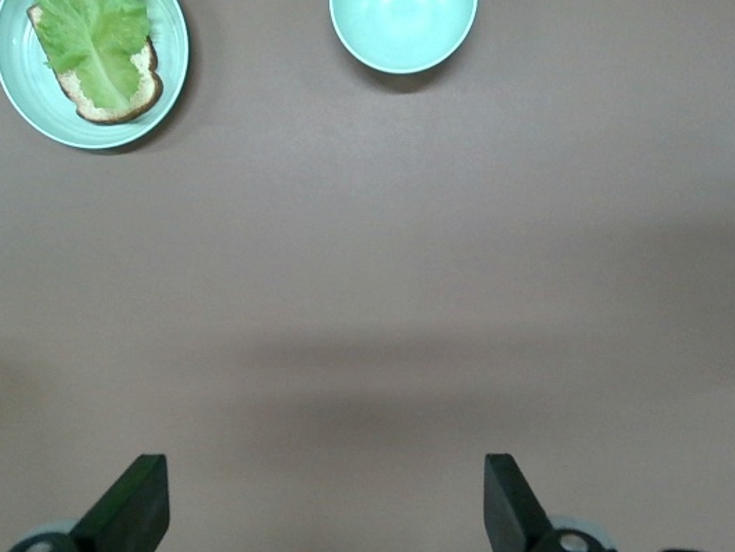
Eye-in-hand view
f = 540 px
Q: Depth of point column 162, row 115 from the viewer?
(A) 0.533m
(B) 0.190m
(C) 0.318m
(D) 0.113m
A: A
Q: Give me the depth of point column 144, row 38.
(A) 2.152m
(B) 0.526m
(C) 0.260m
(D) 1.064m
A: B
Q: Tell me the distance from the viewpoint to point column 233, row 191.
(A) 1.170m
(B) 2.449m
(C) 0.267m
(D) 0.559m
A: D
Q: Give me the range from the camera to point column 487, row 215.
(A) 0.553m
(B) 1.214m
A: A
